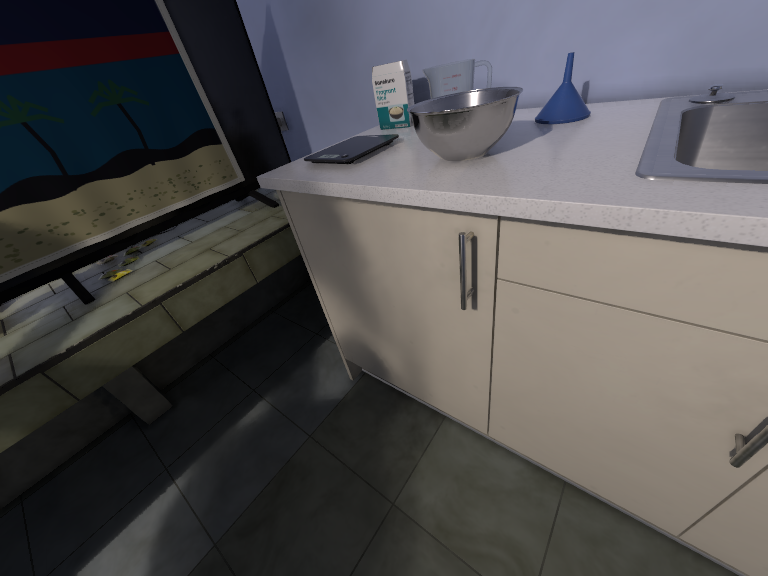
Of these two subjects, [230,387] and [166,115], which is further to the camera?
[230,387]

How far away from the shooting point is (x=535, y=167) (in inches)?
19.71

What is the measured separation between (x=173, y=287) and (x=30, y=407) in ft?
1.214

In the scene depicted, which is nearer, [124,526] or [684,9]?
[684,9]

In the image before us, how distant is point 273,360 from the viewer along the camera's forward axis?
1.530 m

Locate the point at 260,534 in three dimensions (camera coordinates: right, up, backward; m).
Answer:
(-0.383, -0.764, -0.945)

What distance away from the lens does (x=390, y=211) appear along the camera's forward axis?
634 millimetres

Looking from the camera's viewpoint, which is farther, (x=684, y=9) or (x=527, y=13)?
(x=527, y=13)

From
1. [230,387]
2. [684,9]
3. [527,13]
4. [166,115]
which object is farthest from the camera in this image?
[230,387]

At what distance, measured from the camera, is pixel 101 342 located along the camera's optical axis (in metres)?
0.738

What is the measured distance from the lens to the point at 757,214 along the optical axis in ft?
0.977

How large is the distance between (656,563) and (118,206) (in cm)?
178.2

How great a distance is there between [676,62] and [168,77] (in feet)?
4.511

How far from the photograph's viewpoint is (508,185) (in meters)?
0.461

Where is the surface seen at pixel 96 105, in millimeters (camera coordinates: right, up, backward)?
(-815, 517, -864)

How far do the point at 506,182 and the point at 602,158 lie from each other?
0.526 ft

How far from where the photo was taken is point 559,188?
422 mm

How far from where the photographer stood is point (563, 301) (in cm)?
51.3

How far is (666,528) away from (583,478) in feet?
0.546

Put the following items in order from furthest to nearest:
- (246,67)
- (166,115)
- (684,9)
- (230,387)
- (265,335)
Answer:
(265,335)
(230,387)
(246,67)
(166,115)
(684,9)

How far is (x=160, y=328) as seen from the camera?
0.832 m

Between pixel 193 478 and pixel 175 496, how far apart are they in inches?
2.68

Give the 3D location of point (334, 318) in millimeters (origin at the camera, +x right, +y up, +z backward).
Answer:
(-178, -110, -1096)
